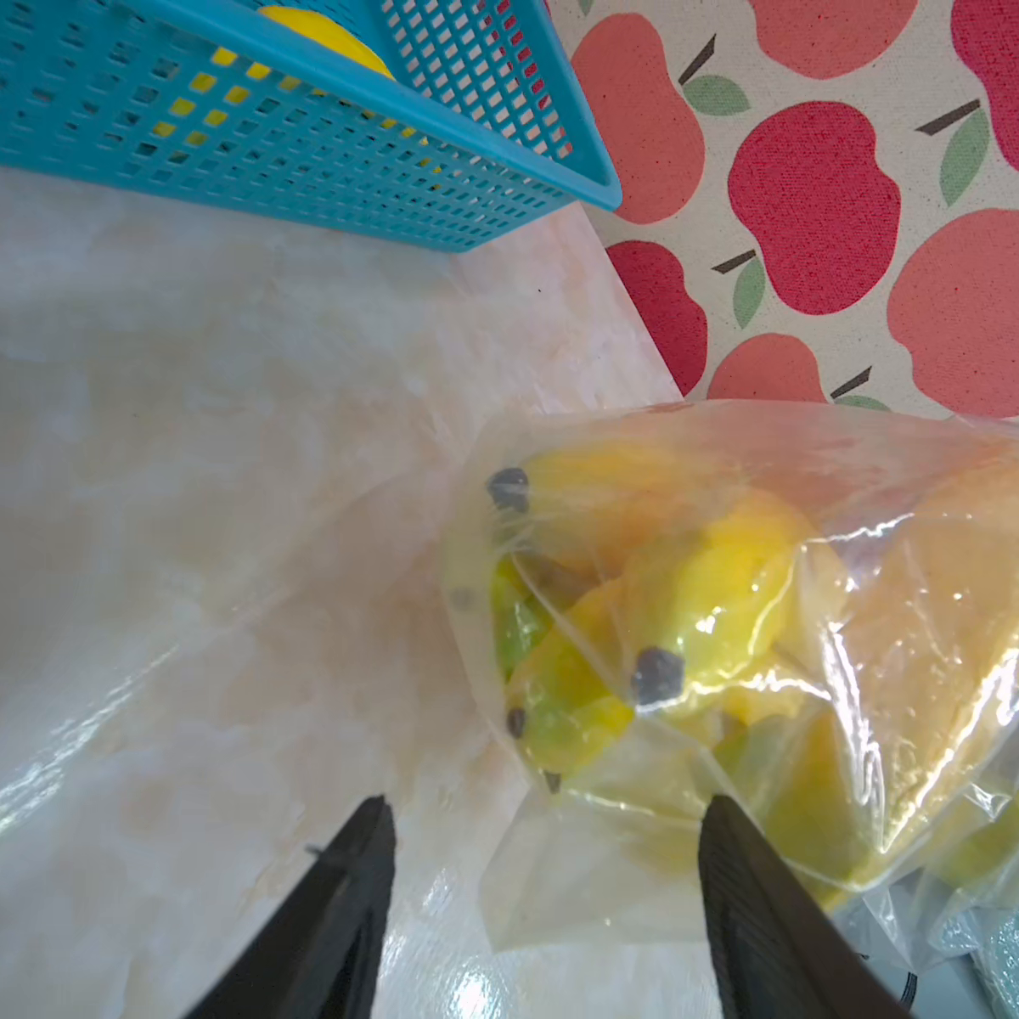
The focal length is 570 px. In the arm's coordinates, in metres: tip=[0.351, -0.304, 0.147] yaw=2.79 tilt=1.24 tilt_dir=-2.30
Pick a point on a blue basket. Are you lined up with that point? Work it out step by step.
Blue basket: pixel (89, 90)
Spot straight below the gripper: (220, 867)
Error right in the picture ≈ -0.117 m
Error up in the picture ≈ 0.177 m
Picture right, in the arm's axes = (cos(yaw), sin(yaw)) = (cos(2.79), sin(2.79)) = (-0.939, 0.344)
Picture up, in the arm's axes = (-sin(yaw), cos(yaw)) = (-0.344, -0.939)
Move = error right * picture right + error up * picture up = -0.117 * (-0.939, 0.344) + 0.177 * (-0.344, -0.939) = (0.049, -0.206) m
Target = tip + move = (0.351, -0.304) + (0.049, -0.206) = (0.400, -0.510) m
Length of the move = sqrt(0.049^2 + (-0.206)^2) = 0.212 m
Lined up (within 0.02 m)? 0.212 >= 0.02, so no
